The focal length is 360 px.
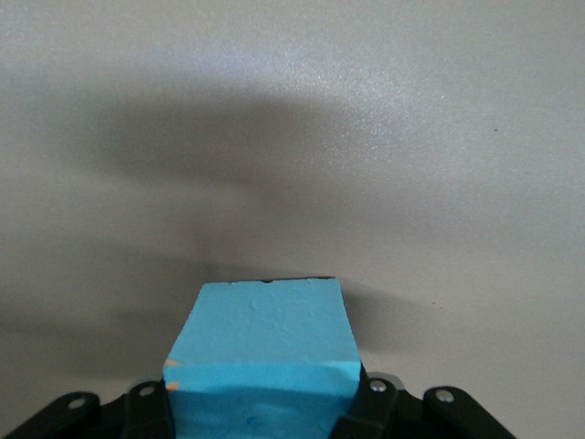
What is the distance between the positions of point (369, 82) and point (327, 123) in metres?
0.023

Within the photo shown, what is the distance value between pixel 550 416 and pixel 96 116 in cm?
26.4

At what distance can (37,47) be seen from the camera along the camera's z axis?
5.20 inches

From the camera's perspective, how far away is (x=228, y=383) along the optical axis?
0.109 meters

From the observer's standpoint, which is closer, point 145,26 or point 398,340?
point 145,26

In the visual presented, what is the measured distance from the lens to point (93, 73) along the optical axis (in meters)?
0.135

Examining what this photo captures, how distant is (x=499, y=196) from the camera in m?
0.153

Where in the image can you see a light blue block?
[263,353]

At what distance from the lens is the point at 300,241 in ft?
0.511

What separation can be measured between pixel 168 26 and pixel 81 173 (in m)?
0.068

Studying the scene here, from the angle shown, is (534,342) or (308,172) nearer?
(308,172)

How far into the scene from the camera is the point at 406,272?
0.162 meters

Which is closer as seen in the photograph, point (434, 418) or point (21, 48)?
point (434, 418)

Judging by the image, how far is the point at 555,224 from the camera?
6.22 inches

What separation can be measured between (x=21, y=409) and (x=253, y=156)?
0.171 metres

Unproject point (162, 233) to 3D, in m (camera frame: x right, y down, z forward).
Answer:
(-0.057, 0.005, 0.153)

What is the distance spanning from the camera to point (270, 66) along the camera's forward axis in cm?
13.7

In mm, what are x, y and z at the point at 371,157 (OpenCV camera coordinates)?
(32, -26, 147)
